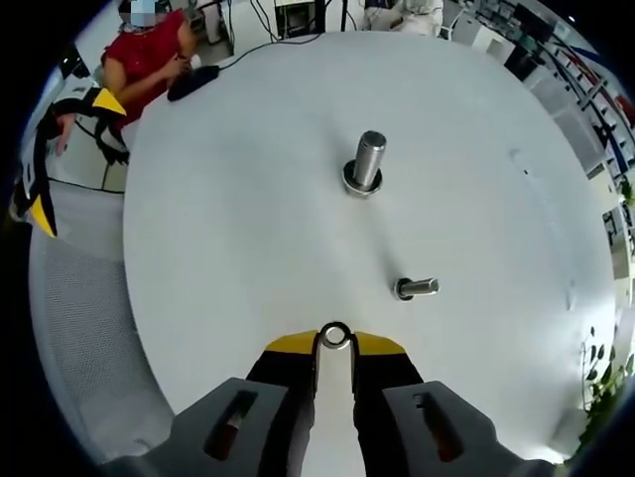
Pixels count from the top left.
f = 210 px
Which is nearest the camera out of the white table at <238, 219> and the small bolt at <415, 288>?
the small bolt
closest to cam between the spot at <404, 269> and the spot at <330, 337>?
the spot at <330, 337>
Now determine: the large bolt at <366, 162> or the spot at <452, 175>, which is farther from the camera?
the spot at <452, 175>
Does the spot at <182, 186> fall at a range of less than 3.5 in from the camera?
no
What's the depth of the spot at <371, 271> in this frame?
6.9 in
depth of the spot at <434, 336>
6.3 in
